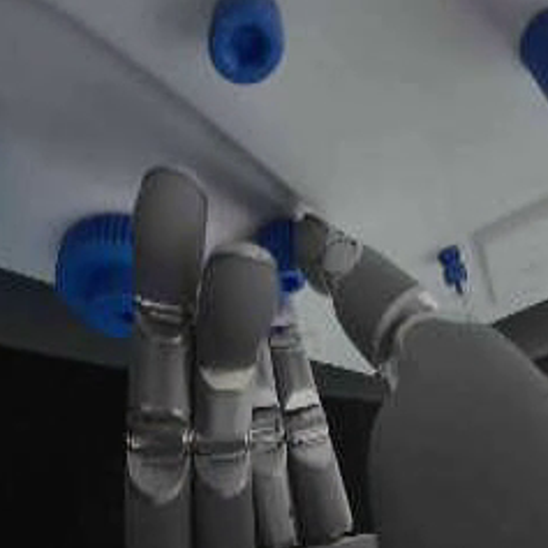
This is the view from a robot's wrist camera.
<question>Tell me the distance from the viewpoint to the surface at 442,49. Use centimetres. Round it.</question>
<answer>approximately 7 centimetres</answer>
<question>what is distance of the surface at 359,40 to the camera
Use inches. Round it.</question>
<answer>approximately 3 inches</answer>
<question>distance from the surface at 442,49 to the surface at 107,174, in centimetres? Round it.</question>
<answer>approximately 11 centimetres</answer>
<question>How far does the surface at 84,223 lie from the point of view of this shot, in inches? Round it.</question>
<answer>approximately 5 inches</answer>
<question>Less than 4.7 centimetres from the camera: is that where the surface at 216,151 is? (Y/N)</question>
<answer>N</answer>
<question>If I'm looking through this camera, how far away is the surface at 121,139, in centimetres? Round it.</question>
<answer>approximately 9 centimetres</answer>
